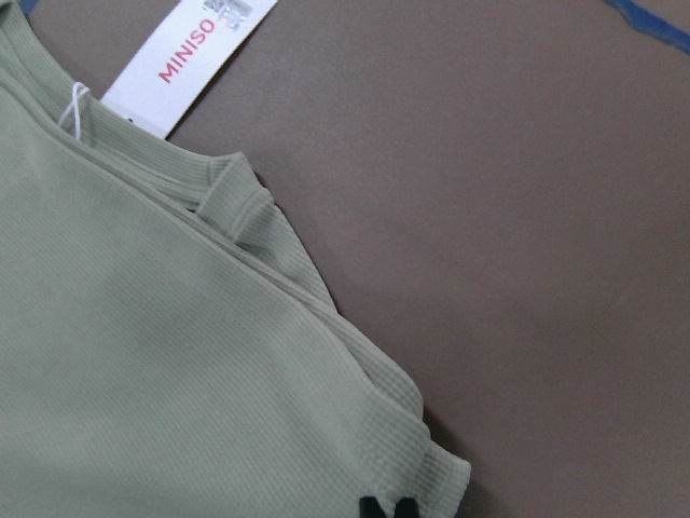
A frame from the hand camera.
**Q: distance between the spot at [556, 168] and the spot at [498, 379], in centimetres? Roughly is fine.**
The 3D distance between the spot at [556, 168] and the spot at [498, 379] comes to 9 cm.

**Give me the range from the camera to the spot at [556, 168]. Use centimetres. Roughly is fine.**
Relative to the camera, the spot at [556, 168] sits at a depth of 20 cm.

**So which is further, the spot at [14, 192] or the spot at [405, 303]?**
Comparing the spot at [405, 303] and the spot at [14, 192], the more distant object is the spot at [14, 192].

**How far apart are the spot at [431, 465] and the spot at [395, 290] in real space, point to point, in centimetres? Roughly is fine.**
Measured point to point, the spot at [431, 465] and the spot at [395, 290] are 7 cm apart.

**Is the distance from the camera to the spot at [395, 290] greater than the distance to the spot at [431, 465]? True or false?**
True

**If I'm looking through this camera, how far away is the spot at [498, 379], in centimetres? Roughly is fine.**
The depth of the spot at [498, 379] is 20 cm.

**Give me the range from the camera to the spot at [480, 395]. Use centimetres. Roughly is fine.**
Measured from the camera, the spot at [480, 395] is 20 cm away.

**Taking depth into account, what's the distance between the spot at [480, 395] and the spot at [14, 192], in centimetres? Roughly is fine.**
Taking depth into account, the spot at [480, 395] and the spot at [14, 192] are 24 cm apart.

